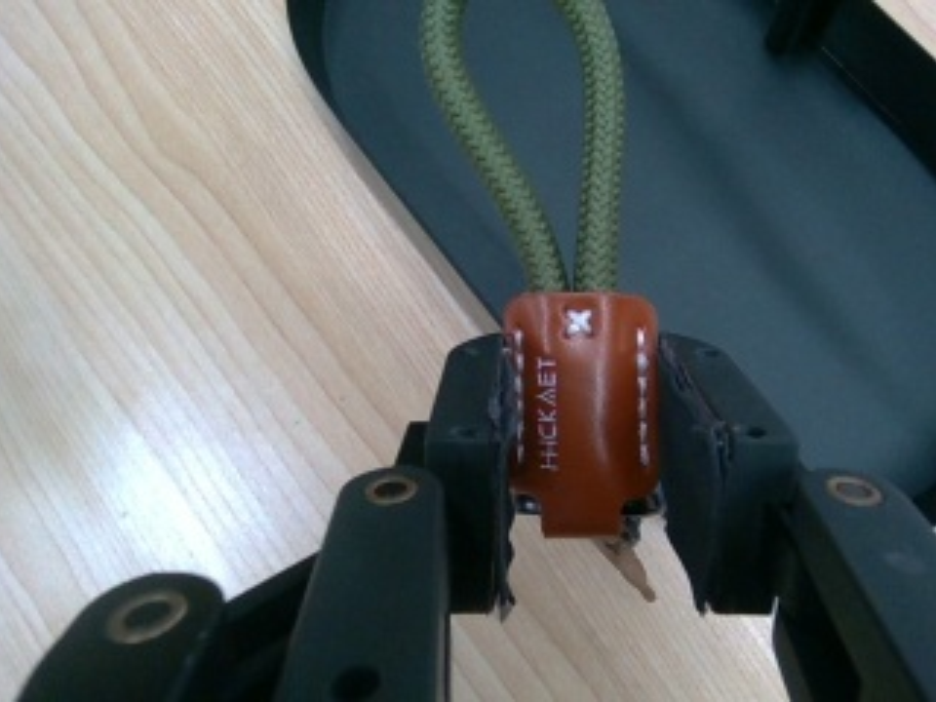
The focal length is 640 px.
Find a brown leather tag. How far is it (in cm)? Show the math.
Location: (583, 334)
Endpoints: (580, 293), (580, 536)
Span in pixels = 536 − 293 = 243 px
Actual span ≈ 3.7 cm
Distance = focal length × actual span / span in pixels = 640 × 3.7 / 243 = 9.7 cm
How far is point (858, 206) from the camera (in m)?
0.22
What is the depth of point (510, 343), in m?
0.10
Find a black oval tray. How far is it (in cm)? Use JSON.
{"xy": [849, 241], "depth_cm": 21.5}
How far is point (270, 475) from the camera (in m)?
0.23
